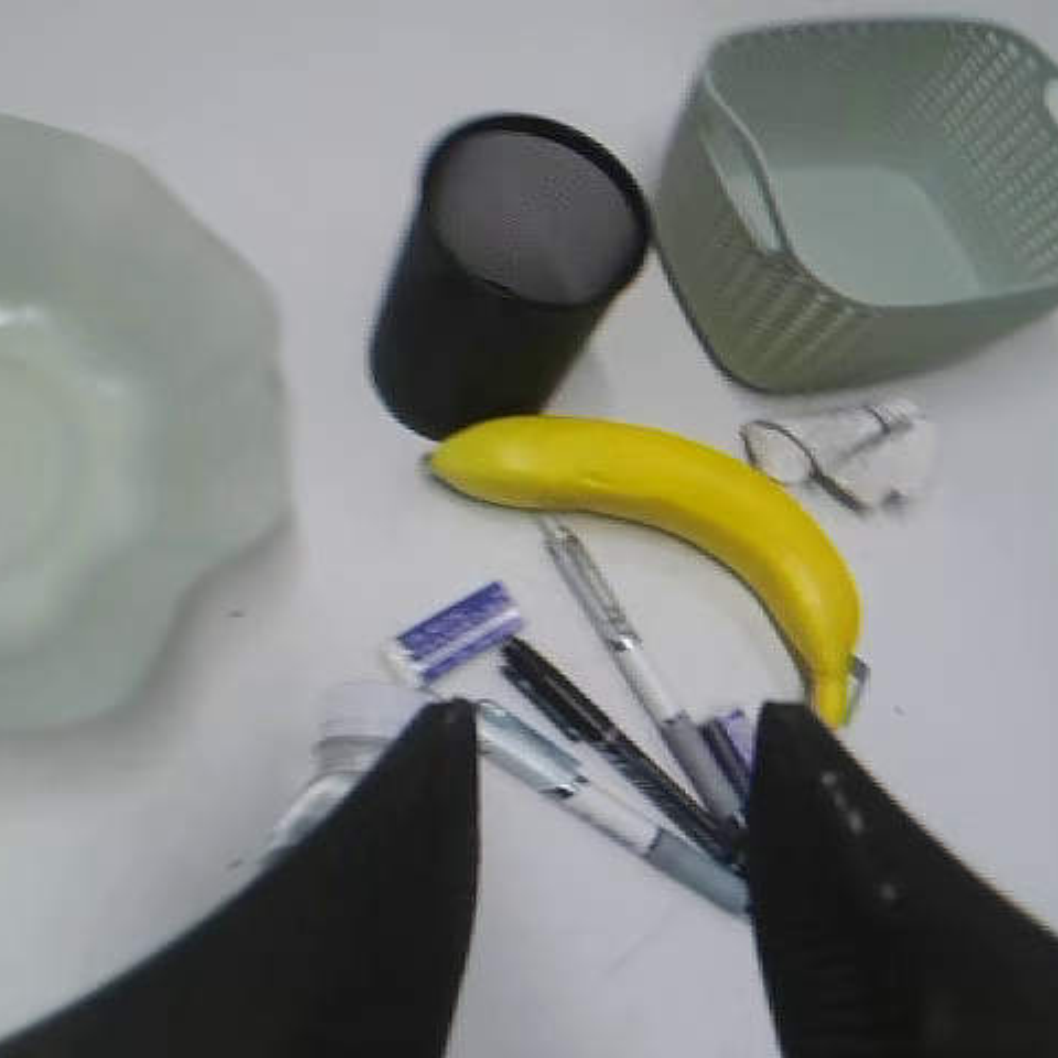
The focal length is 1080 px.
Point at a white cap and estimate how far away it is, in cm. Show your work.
Position in the image: (366, 706)
Edge pixels: (375, 682), (375, 739)
Size in the image = 739 - 682 = 57 px
Physical size ≈ 1.9 cm
Distance from the camera = focal length · physical size / size in the image = 1080 · 1.9 / 57 = 36.0 cm
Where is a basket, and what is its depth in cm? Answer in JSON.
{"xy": [878, 203], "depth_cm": 56.6}
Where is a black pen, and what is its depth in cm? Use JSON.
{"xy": [530, 671], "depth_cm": 38.4}
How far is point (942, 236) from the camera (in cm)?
57.1
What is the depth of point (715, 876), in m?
0.373
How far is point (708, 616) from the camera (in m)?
0.428
